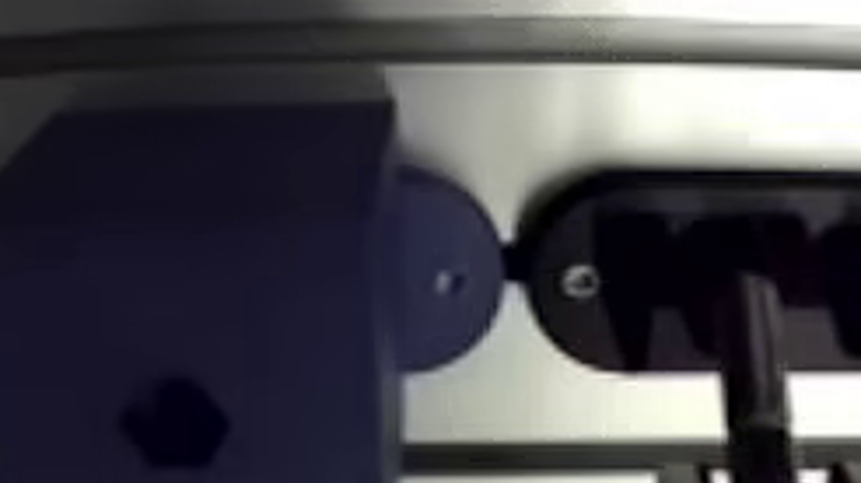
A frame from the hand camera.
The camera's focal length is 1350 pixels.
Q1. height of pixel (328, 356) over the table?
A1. 7.1 cm

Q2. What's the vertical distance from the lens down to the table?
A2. 27.2 cm

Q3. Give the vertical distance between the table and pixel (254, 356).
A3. 7.1 cm

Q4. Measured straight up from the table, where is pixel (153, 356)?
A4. 7.1 cm

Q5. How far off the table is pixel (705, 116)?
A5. 0.0 cm

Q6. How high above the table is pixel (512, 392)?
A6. 0.0 cm

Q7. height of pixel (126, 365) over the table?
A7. 7.1 cm

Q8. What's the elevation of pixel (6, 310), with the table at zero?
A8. 7.0 cm

